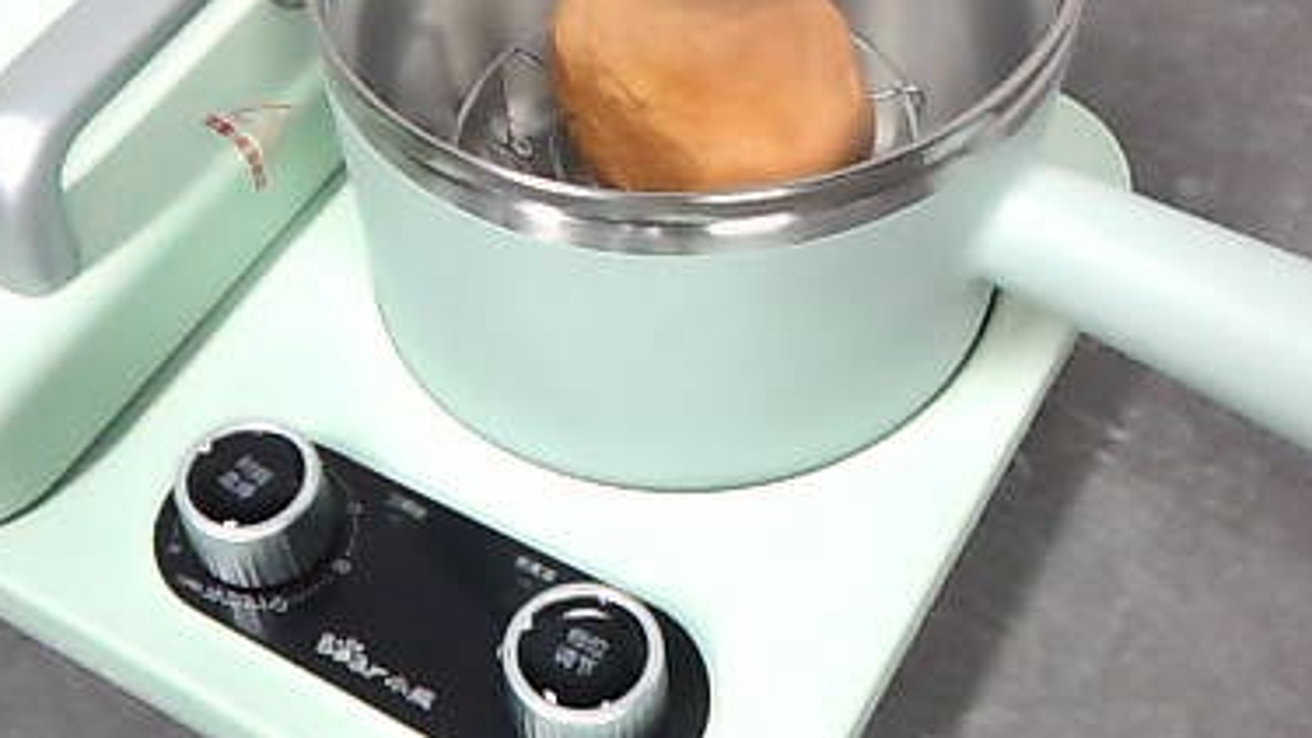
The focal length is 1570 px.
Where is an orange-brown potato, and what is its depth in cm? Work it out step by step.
Location: (704, 64)
Opposite edges: (554, 62), (855, 62)
Span in the image = 855 - 554 = 301 px
Actual span ≈ 6.3 cm
Depth = focal length × actual span / span in the image = 1570 × 6.3 / 301 = 32.9 cm
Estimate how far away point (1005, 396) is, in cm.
36.4
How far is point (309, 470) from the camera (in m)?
0.34
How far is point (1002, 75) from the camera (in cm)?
31.5
